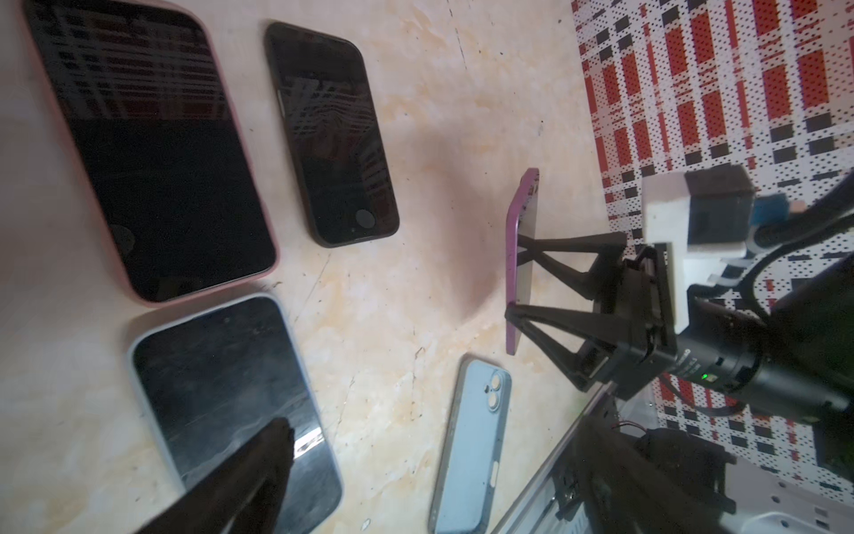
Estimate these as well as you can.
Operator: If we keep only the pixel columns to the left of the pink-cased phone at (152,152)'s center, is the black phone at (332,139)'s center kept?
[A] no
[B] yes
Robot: [A]
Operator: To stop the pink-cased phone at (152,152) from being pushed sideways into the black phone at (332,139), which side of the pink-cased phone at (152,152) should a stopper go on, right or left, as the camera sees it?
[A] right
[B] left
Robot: [A]
